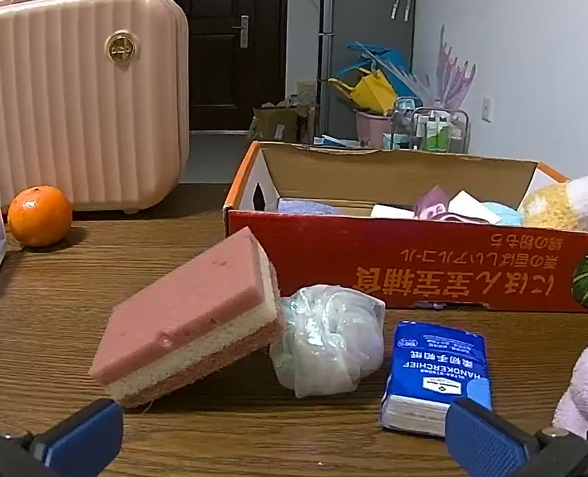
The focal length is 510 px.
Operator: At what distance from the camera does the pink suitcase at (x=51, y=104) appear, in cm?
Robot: 45.7cm
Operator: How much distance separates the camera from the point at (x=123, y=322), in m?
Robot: 0.269m
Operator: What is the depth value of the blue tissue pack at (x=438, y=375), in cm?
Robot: 24.6cm
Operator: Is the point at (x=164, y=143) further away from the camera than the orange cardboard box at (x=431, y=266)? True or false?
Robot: true
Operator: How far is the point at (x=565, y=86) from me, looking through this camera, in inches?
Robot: 49.4in
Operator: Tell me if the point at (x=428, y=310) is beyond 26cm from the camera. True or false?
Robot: true
